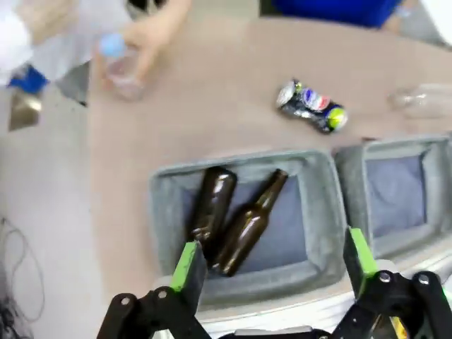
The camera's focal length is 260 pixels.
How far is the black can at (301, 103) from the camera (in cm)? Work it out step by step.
Physical span: about 13.6 cm
Edges: (279, 90), (343, 127)
Span in the image = sqrt((343 - 279)^2 + (127 - 90)^2) = 74 px
Depth = focal length * physical span / span in the image = 260 * 13.6 / 74 = 47.8 cm
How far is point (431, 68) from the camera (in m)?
0.56
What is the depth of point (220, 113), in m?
0.46
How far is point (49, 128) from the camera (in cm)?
123.3
